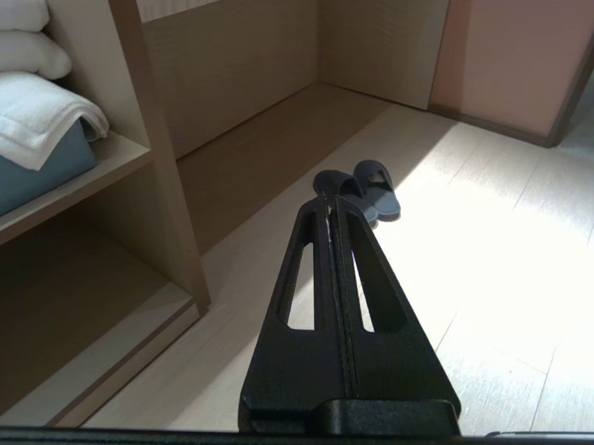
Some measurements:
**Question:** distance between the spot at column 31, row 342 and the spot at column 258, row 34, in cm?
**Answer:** 116.0 cm.

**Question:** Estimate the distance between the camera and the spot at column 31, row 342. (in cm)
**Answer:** 77.3 cm.

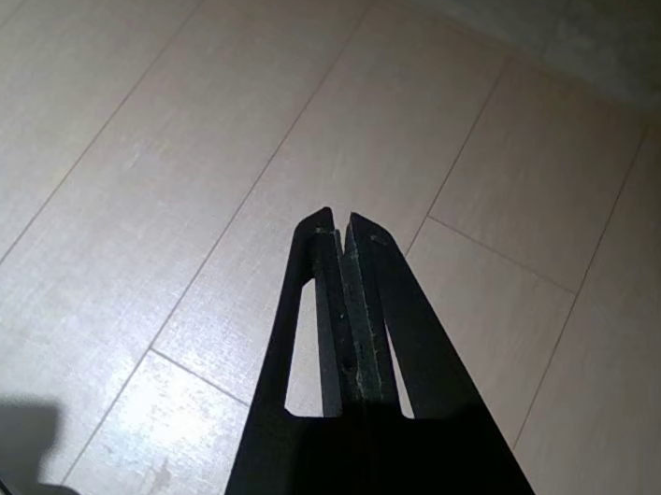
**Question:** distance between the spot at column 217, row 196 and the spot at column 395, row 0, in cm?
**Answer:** 37.8 cm.

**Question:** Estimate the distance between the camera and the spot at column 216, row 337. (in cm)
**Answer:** 66.2 cm.

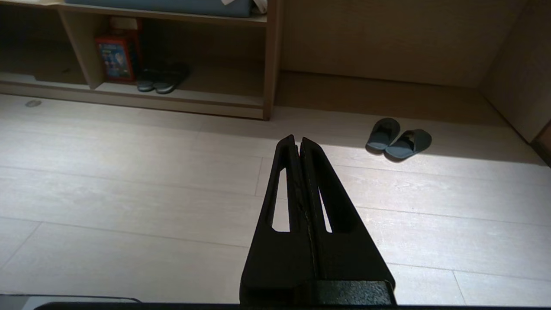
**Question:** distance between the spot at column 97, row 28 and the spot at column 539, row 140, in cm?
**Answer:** 196.8 cm.

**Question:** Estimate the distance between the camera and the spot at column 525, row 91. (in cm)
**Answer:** 125.7 cm.

